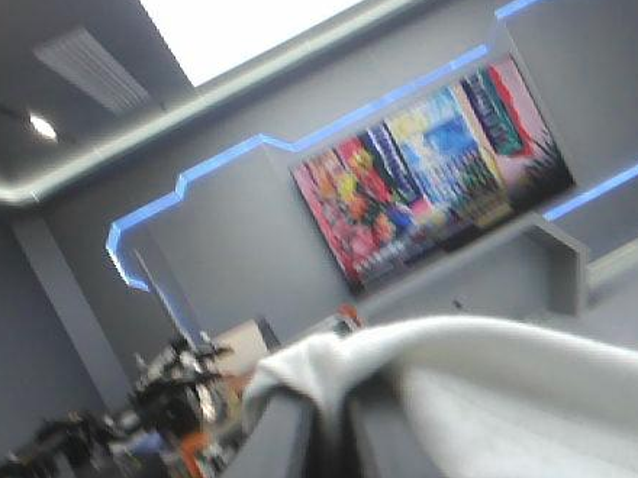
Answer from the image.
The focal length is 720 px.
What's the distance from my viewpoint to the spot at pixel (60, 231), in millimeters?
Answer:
2864mm.
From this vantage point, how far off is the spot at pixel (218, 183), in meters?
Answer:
2.780m.
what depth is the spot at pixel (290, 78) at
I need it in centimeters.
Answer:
275.4cm.
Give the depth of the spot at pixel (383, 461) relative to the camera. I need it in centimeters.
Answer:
8.7cm.
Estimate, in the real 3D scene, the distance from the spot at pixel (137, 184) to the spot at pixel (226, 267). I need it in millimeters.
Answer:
488mm.
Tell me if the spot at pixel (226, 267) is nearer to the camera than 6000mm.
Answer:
Yes.
